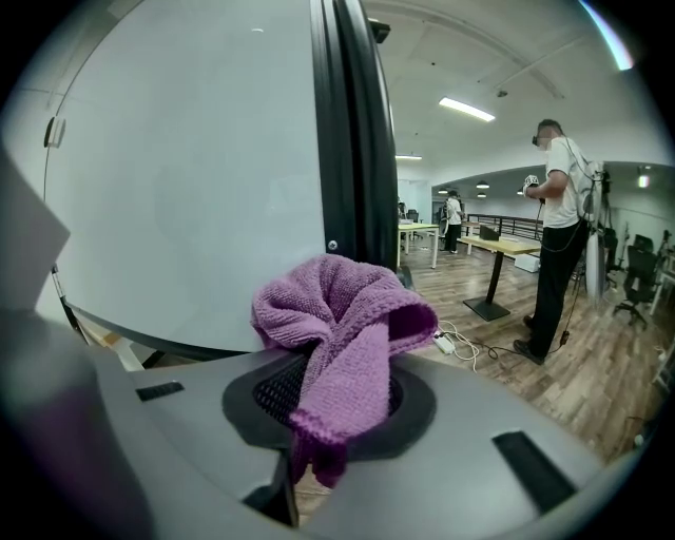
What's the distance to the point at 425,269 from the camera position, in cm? 248.7 centimetres.
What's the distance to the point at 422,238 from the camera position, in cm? 474.5 centimetres.
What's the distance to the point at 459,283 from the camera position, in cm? 191.1 centimetres.
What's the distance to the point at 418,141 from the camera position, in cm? 346.5 centimetres.
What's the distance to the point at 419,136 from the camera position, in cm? 336.8 centimetres.
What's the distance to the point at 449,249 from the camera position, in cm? 336.6 centimetres.
